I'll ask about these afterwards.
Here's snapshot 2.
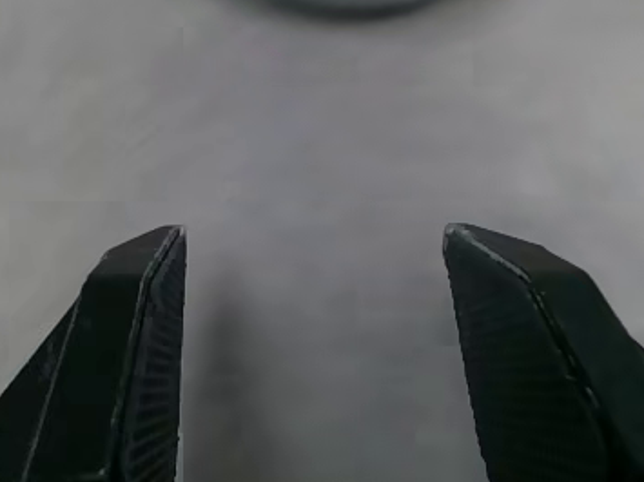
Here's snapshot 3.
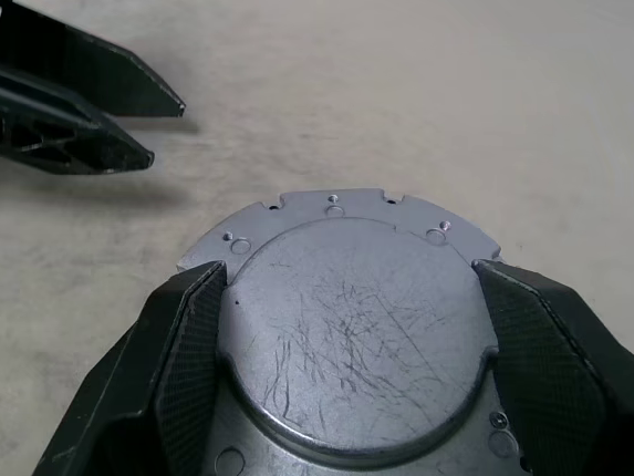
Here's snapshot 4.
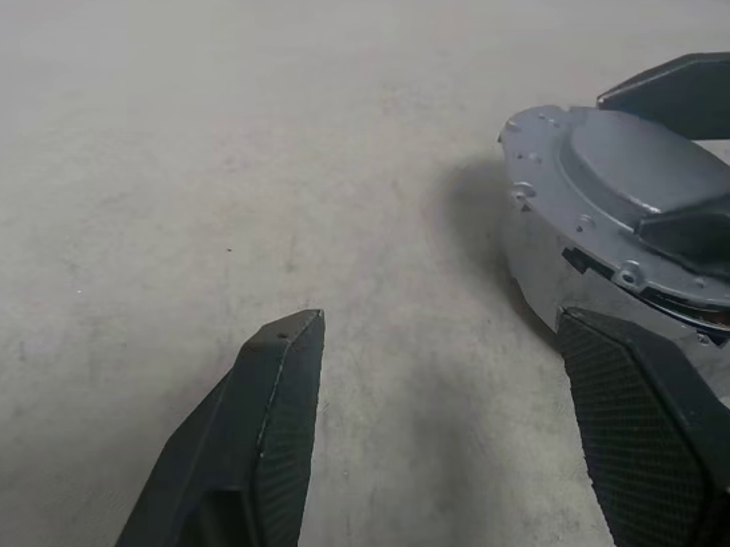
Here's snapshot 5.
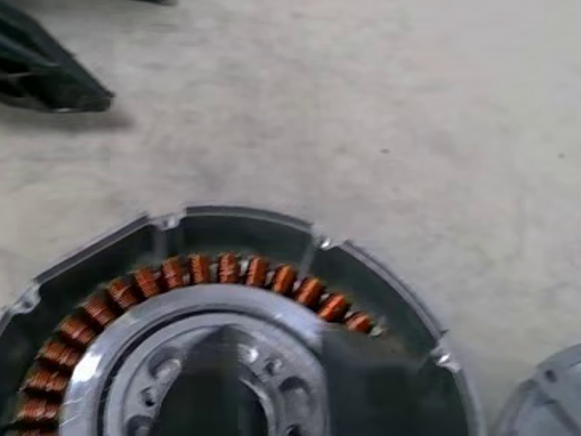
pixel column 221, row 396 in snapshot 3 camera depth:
87 millimetres.
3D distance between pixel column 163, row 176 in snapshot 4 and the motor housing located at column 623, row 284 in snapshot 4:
140 millimetres.
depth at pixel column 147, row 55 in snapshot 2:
131 millimetres.
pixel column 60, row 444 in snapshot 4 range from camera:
110 millimetres.
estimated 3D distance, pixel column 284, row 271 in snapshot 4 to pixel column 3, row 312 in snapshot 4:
70 millimetres.
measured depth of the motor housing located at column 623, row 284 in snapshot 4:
116 millimetres.
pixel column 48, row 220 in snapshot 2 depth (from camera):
116 millimetres.
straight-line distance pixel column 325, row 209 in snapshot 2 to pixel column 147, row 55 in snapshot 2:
45 millimetres.
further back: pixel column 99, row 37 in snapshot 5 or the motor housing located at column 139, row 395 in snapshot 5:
Pixel column 99, row 37 in snapshot 5.
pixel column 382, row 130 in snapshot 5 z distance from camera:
200 millimetres.
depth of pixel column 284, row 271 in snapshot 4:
152 millimetres.
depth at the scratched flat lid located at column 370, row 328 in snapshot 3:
94 millimetres.
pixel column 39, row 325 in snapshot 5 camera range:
119 millimetres.
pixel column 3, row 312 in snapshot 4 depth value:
131 millimetres.
